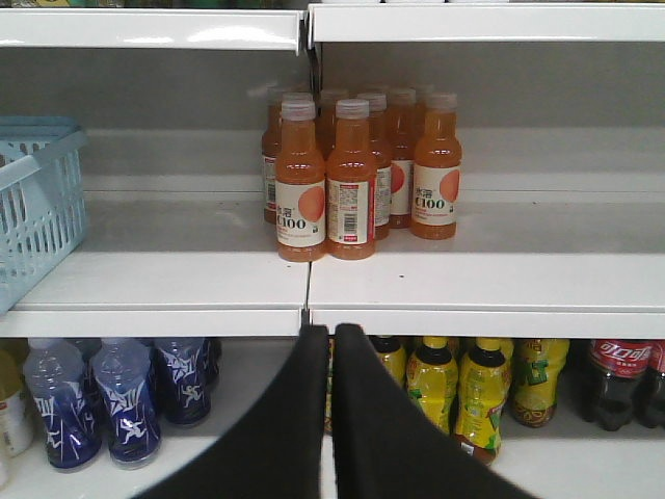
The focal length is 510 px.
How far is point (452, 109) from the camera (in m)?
0.673
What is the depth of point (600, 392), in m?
0.773
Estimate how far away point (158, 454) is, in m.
0.745
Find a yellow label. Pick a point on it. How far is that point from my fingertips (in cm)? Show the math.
Where the fingertips would meet: pixel (331, 361), depth ≈ 12.0 cm
Yellow label: pixel (483, 390), depth ≈ 67.3 cm
Ahead = object depth − fingertip depth = 67.3 − 12.0 = 55.3 cm
Right of the fingertips ≈ 19.8 cm
Down from the fingertips ≈ 17.4 cm
Total distance = √(ahead² + right² + down²) = √(55.3² + 19.8² + 17.4²) = 61.3 cm
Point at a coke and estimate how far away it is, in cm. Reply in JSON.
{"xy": [617, 363], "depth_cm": 74.2}
